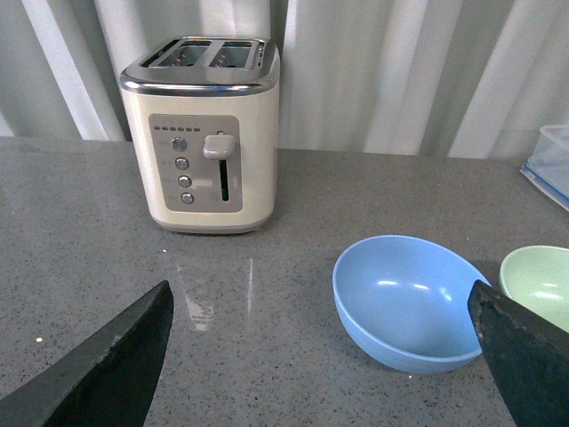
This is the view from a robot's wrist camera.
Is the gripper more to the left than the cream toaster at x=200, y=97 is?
No.
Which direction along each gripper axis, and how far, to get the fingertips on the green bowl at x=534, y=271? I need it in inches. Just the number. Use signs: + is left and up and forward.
[-9.3, -5.8, 7.7]
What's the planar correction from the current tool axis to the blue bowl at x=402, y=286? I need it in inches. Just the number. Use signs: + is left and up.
[-4.2, -6.4]
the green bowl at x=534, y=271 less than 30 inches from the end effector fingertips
Yes.
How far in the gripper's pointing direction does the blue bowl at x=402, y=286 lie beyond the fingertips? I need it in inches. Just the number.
7.5
